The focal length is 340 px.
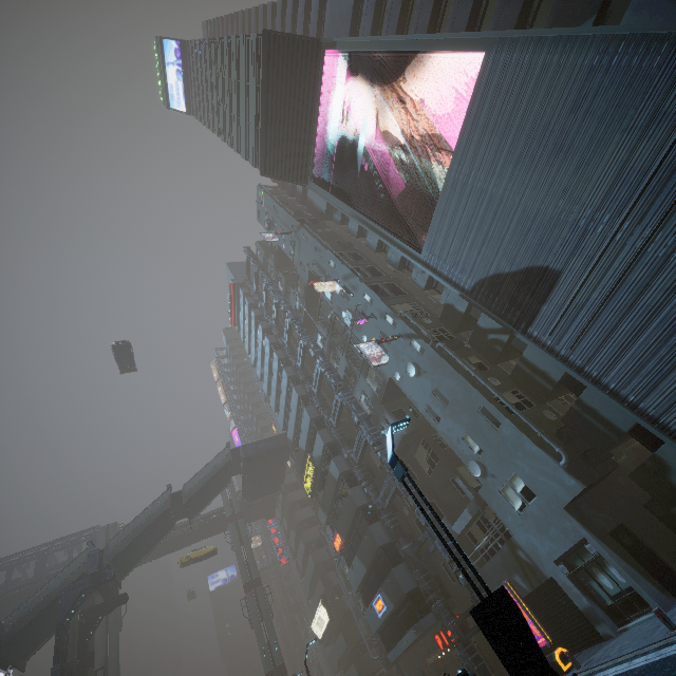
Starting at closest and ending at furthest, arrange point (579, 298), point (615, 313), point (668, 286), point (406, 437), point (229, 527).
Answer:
point (668, 286), point (615, 313), point (579, 298), point (406, 437), point (229, 527)

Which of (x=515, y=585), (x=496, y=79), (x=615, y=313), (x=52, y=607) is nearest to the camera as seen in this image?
(x=615, y=313)

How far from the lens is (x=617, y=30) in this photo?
931cm

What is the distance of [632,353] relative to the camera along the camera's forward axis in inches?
405

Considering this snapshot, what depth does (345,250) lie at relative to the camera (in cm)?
3047

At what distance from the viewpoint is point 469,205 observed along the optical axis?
1453 cm

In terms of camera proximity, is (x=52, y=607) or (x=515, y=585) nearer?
(x=515, y=585)

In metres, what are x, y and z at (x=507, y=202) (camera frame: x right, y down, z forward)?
(6.52, -5.22, 13.01)

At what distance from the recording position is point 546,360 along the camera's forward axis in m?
15.7

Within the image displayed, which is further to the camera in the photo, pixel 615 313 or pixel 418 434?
pixel 418 434

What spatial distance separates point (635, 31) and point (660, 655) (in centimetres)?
1711

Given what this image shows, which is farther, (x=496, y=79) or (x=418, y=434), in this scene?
(x=418, y=434)

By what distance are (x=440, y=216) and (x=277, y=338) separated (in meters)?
27.3

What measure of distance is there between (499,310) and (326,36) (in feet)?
91.1

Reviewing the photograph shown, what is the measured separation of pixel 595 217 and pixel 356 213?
559 inches

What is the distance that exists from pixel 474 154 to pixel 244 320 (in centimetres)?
4201

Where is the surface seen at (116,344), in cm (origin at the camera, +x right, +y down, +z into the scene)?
(-2261, 70, 3453)

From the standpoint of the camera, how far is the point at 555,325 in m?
12.2

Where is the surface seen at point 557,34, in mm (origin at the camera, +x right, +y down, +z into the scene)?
(6874, -9525, 10602)

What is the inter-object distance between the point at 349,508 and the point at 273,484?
21.4 metres

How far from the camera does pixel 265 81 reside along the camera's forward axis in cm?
2475

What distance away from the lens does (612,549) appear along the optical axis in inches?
527

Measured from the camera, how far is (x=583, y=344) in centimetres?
1144
